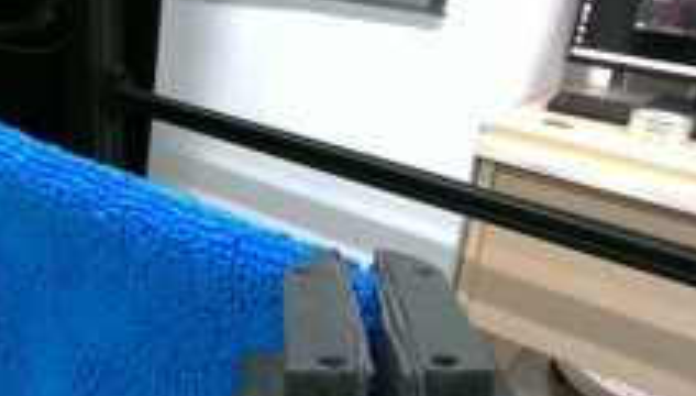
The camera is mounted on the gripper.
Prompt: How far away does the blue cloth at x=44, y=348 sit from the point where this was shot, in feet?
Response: around 0.5 feet

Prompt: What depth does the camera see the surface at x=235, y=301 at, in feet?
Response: around 0.4 feet

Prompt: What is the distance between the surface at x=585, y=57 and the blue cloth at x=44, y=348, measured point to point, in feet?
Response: around 5.3 feet

